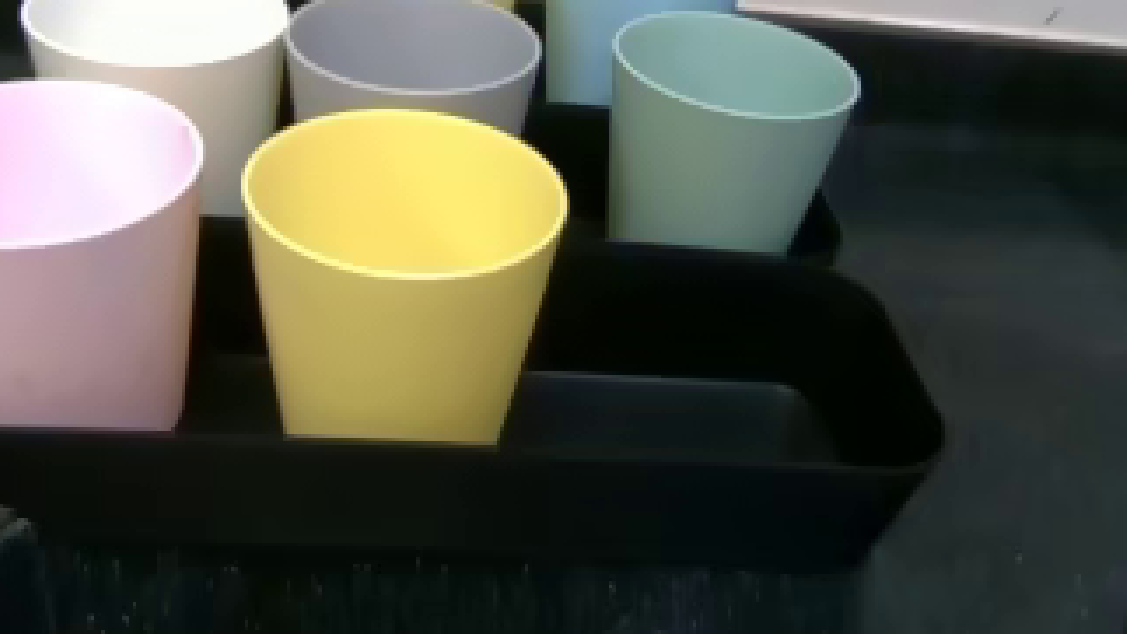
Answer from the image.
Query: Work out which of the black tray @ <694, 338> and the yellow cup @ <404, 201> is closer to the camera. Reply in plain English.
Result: The nearer to the camera, of the black tray @ <694, 338> and the yellow cup @ <404, 201>, is the yellow cup.
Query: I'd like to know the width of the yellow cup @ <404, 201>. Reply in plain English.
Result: A gripper closing on the yellow cup @ <404, 201> needs an opening of about 2.4 in.
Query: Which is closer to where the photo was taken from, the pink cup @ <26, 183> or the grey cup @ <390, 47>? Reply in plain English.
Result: In this photo, of the pink cup @ <26, 183> and the grey cup @ <390, 47>, the one closer to the camera is the pink cup.
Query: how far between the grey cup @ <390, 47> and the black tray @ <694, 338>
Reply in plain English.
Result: The distance separating the grey cup @ <390, 47> and the black tray @ <694, 338> is roughly 5.2 in.
